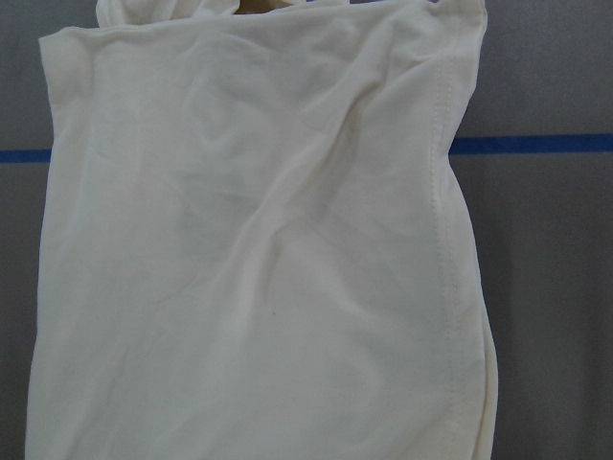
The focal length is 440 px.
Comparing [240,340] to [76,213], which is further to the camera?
[76,213]

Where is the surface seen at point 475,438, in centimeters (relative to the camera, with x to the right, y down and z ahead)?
(8.9, 11.1, 23.4)

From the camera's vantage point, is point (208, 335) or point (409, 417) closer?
point (409, 417)

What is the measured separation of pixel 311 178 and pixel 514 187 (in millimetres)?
116

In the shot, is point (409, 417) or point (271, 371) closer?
point (409, 417)

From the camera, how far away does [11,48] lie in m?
0.35

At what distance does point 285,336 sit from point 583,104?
0.21 meters

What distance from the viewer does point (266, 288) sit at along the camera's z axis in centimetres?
27.7

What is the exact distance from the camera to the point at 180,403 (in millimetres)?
284

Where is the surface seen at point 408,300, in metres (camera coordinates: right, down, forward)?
(0.057, 0.041, 0.251)

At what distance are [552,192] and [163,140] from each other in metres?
0.24

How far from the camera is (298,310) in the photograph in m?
0.27

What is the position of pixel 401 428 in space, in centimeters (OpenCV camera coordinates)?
(5.2, 11.1, 24.5)

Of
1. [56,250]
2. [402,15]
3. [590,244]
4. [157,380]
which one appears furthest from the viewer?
[56,250]

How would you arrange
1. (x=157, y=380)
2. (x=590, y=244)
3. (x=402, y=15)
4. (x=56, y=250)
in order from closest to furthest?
1. (x=590, y=244)
2. (x=402, y=15)
3. (x=157, y=380)
4. (x=56, y=250)

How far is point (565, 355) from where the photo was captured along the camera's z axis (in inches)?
9.42

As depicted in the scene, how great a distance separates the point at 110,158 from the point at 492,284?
262mm

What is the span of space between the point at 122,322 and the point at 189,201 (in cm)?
9.4

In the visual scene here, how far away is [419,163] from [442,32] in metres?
0.08

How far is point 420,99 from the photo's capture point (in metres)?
0.26

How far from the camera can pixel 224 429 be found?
0.28 meters

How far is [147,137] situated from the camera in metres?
0.30

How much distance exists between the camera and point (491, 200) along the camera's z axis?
0.25 metres
